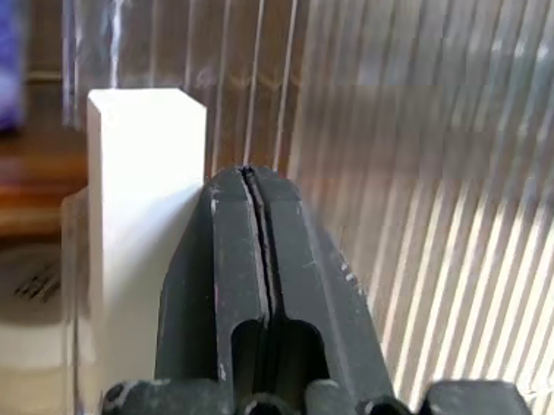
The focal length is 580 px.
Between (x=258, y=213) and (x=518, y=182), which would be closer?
(x=258, y=213)

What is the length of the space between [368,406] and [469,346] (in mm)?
176

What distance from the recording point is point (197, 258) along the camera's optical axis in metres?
0.08

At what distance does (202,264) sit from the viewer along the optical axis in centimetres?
8.0

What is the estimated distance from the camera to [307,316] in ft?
0.23

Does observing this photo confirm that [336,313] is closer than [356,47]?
Yes

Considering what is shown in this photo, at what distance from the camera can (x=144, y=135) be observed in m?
0.09

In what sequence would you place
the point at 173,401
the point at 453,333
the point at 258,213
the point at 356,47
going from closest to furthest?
the point at 173,401 → the point at 258,213 → the point at 356,47 → the point at 453,333

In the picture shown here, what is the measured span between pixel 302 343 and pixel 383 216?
127 millimetres

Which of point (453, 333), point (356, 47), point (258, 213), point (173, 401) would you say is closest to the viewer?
point (173, 401)

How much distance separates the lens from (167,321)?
0.235 feet

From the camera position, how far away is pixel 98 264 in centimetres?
9.4

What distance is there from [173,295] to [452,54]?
135mm

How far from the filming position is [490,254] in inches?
8.49

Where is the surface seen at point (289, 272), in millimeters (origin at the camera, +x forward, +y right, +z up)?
(74, 1, -8)

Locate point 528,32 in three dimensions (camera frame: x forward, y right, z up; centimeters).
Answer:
(18.5, 7.8, 5.5)

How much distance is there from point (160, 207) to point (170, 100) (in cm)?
1.9

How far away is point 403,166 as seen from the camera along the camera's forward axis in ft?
0.61

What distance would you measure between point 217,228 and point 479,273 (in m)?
0.16

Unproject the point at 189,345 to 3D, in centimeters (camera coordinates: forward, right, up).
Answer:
(6.8, -1.0, -1.6)

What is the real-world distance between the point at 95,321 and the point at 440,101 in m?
0.13

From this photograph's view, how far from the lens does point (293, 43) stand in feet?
0.51
